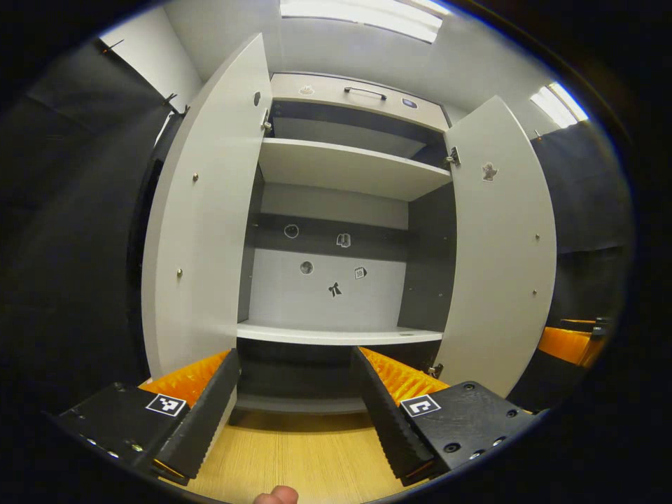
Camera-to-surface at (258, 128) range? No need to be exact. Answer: 33 centimeters.
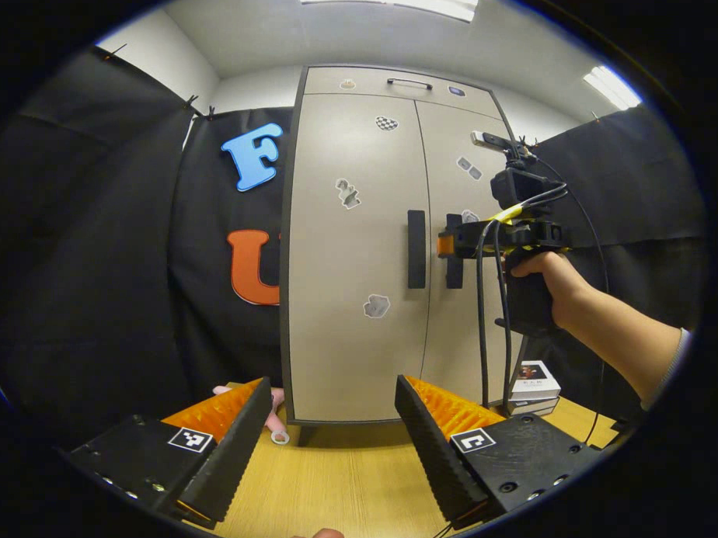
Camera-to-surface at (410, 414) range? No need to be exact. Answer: 11 centimeters.
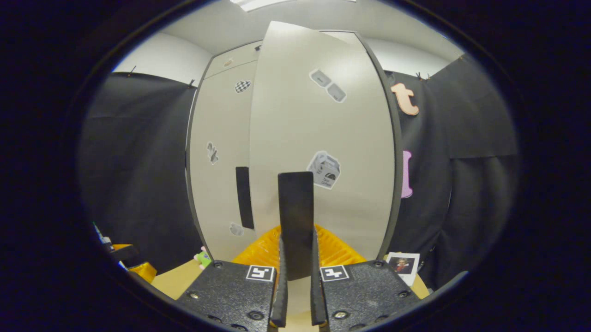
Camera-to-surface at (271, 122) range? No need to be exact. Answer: 16 centimeters.
